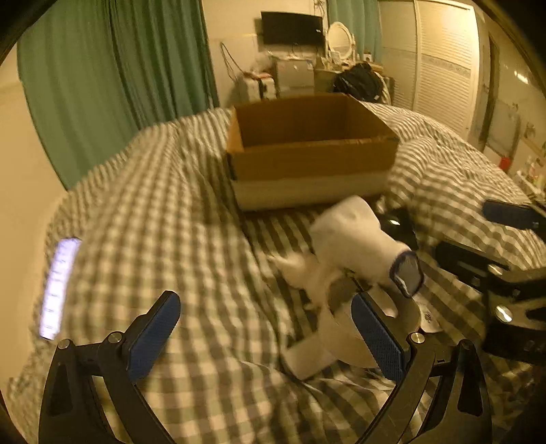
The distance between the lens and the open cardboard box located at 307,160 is 22.0 cm.
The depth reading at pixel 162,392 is 8.5 cm.
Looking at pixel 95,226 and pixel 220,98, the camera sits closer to pixel 95,226.
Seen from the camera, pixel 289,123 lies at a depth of 35.5 cm.
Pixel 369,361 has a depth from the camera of 11.6 cm.
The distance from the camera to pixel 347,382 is 13.6 cm.
